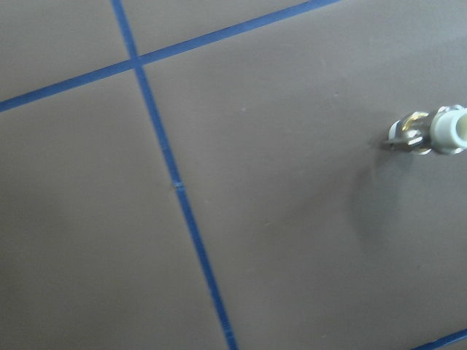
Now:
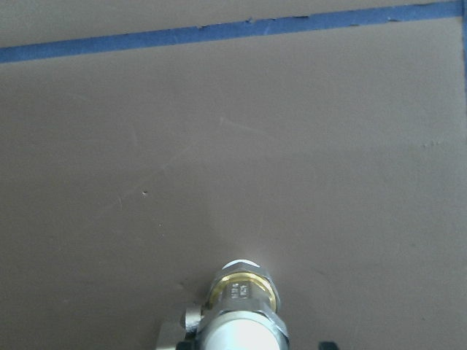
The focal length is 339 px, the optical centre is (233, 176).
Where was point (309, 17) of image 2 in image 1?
out of view
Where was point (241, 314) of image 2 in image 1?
[443, 114]
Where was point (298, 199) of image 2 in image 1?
[424, 77]
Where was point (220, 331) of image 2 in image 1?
[440, 120]
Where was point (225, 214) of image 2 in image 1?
[385, 95]
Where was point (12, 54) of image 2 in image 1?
[240, 27]
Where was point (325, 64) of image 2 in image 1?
out of view
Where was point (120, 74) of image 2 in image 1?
[307, 26]
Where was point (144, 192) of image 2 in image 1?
[335, 94]
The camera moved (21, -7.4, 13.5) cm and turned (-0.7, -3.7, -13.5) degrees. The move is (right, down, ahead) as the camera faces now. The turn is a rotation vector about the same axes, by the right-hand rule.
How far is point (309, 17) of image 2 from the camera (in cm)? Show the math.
Same point in image 1: out of view, so can't triangulate
Estimated depth ≈ 21.3 cm
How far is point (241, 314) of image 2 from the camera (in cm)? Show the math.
Same point in image 1: (443, 114)
Lens distortion: small
With the camera's turn undone = (443, 114) rotated by (0.7, 3.7, 13.5) degrees = (485, 163)
Parallax in x = 485 - 241 = 244 px
Pixels from centre = 485 - 233 = 252 px
Depth = (focal length * move right - pixels from centre * move ahead) / parallax = (339 * 21 - 252 * 13.5) / 244 = (7119 - 3402) / 244 = 3717 / 244 = 15.2 cm
